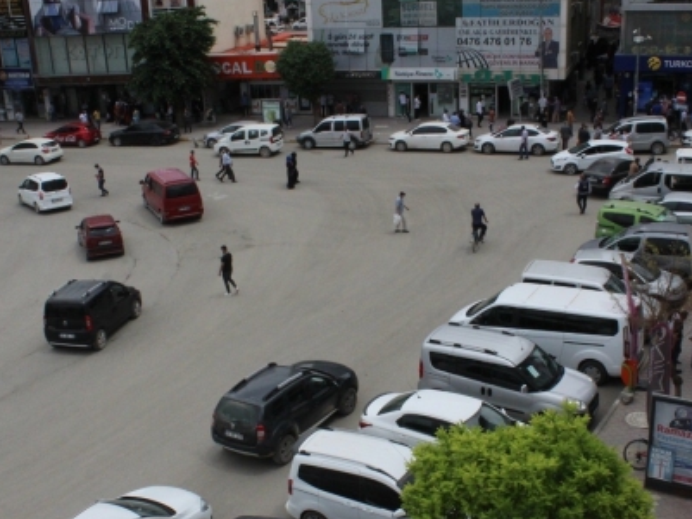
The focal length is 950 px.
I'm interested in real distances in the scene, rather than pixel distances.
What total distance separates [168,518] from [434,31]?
40026 mm

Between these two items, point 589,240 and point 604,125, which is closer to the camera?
point 589,240

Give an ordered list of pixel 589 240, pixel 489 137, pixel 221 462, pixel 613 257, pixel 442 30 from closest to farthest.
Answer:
pixel 221 462 < pixel 613 257 < pixel 589 240 < pixel 489 137 < pixel 442 30

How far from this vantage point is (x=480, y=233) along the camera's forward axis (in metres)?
28.3

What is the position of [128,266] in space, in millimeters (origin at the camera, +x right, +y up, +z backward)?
(-6785, -220, -29769)

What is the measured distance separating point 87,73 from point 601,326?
46.1 metres

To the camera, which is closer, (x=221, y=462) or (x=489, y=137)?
(x=221, y=462)

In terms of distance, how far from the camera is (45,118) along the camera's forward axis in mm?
61140

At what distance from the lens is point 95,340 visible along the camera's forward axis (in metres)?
23.2

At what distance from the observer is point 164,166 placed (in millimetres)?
43952

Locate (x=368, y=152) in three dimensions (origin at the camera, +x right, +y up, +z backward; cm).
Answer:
(105, 500, -4473)

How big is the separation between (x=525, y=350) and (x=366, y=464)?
4985 mm

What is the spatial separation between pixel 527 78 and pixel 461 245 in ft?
74.2

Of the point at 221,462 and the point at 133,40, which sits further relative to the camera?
the point at 133,40

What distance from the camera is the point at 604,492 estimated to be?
9.75m

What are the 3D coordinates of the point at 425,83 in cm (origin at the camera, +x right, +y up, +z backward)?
(429, 950, -5175)

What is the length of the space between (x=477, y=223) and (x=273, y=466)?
13.0 meters

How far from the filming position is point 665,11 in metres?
45.5

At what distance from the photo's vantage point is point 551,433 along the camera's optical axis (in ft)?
33.1

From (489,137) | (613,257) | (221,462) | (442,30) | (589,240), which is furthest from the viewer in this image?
(442,30)

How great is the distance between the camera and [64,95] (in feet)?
199

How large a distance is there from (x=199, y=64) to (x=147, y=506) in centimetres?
4099

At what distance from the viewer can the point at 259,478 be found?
54.7 feet
